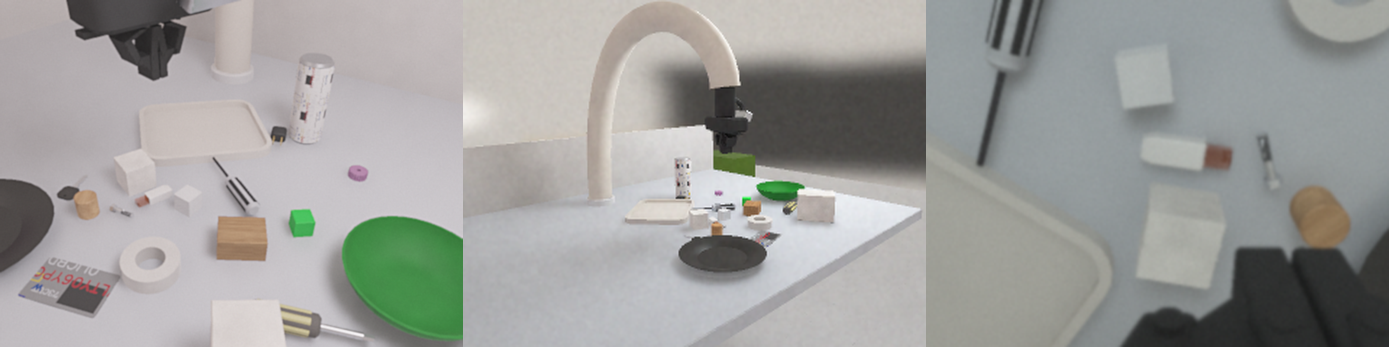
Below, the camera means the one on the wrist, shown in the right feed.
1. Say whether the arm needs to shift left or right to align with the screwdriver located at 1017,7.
left
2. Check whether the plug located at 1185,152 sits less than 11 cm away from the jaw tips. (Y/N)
N
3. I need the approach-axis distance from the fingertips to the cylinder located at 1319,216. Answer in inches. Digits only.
6
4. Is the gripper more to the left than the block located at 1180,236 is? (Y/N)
N
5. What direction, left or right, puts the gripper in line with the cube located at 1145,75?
left
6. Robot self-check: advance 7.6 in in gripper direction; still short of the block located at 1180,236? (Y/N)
N
